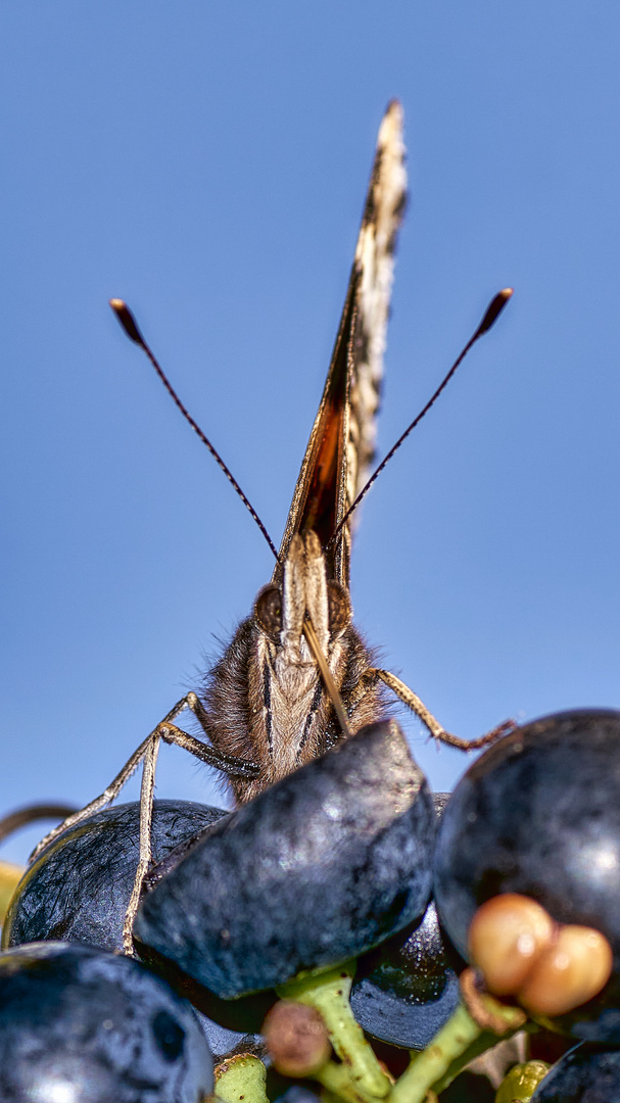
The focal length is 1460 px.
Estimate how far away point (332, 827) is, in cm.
5.1
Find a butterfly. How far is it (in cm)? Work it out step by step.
Pixel: (305, 591)
Endpoints: (127, 942), (398, 108)
Size in the image = √((398 - 127)² + (942 - 108)²) = 877 px
True size ≈ 4.6 cm
Distance = focal length · true size / size in the image = 1460 · 4.6 / 877 = 7.7 cm
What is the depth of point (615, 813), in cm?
4.9
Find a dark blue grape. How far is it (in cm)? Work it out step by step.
Pixel: (301, 871)
Endpoints: (174, 960), (425, 785)
Size in the image = √((425 - 174)² + (960 - 785)²) = 306 px
True size ≈ 1.1 cm
Distance = focal length · true size / size in the image = 1460 · 1.1 / 306 = 5.2 cm
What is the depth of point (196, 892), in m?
0.05
